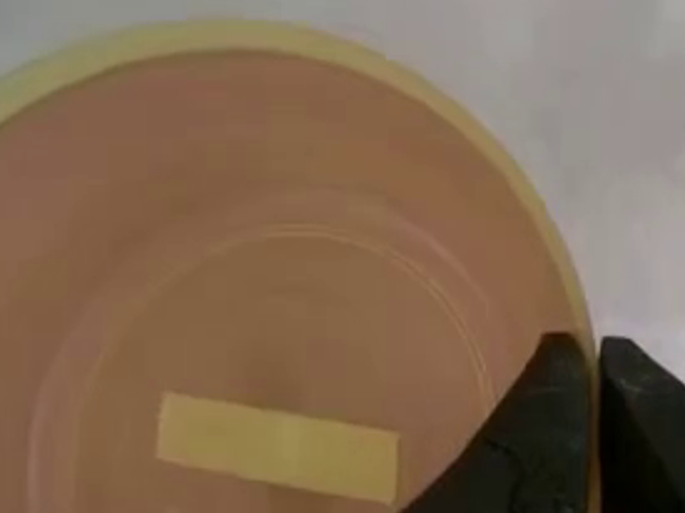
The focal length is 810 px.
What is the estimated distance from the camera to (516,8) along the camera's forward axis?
245 millimetres

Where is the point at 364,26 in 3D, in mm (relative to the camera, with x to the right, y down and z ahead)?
(8, -73, 256)

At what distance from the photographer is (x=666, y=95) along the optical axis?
0.225 m

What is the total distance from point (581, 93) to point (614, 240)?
0.155ft

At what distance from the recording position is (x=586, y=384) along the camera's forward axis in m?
0.085

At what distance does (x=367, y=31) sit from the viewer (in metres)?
0.256

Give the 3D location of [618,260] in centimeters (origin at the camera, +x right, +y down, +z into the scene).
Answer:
(7.7, 0.1, 21.5)

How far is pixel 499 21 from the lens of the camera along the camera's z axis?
0.246m

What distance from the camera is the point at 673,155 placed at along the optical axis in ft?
0.719

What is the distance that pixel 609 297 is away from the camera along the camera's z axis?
0.697 ft

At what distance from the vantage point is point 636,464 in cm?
7.1

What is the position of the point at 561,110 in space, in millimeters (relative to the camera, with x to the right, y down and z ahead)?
(65, -43, 232)

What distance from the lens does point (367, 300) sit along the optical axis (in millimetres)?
147
